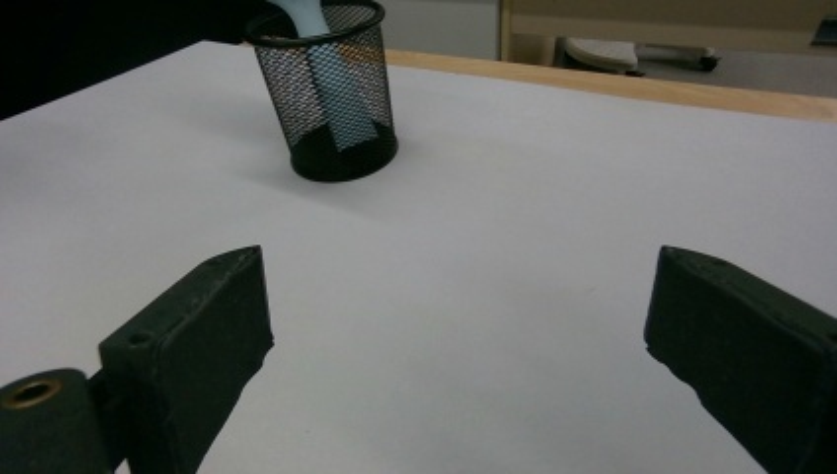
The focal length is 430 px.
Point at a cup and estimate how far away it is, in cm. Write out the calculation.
Pixel: (330, 89)
Edge pixels: (320, 34), (367, 174)
Size in the image = √((367 - 320)² + (174 - 34)²) = 148 px
Physical size ≈ 9.6 cm
Depth = focal length · physical size / size in the image = 430 · 9.6 / 148 = 27.9 cm
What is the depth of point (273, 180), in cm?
31.1
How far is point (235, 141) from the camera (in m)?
0.365
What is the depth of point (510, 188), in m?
0.277
